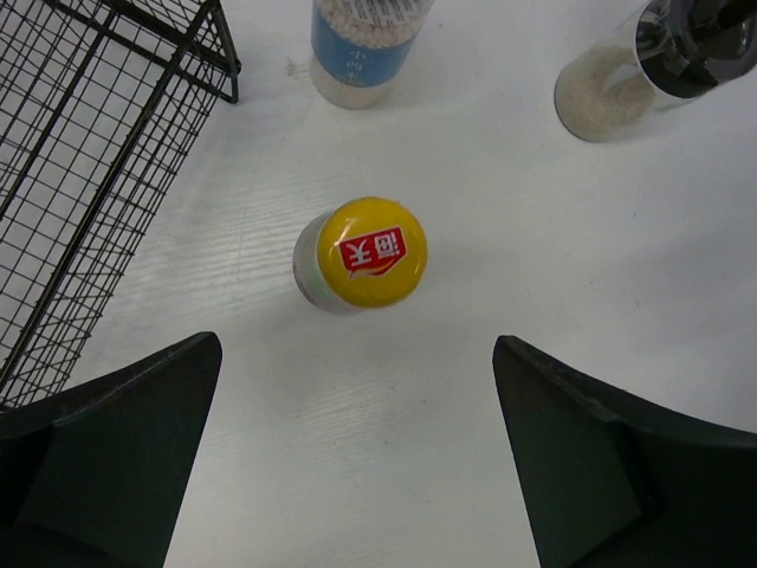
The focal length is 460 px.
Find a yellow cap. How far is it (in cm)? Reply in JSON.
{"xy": [371, 241], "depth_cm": 13.1}
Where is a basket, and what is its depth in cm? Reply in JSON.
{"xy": [111, 83], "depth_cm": 29.1}
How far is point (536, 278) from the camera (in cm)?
34.0
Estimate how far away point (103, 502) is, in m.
0.087
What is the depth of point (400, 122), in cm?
32.2
